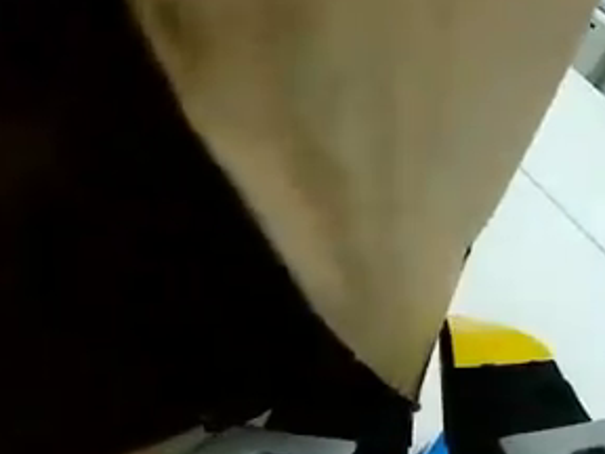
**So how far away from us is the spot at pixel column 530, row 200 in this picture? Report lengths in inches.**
15.8 in.

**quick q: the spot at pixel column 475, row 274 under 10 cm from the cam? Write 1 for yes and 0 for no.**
0

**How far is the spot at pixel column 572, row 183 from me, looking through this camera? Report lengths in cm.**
45.9 cm.

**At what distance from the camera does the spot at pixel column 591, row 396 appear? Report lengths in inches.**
10.2 in.

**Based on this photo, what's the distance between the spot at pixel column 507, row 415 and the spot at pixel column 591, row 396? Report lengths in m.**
0.265 m.

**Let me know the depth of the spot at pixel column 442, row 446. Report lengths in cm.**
17.9 cm.

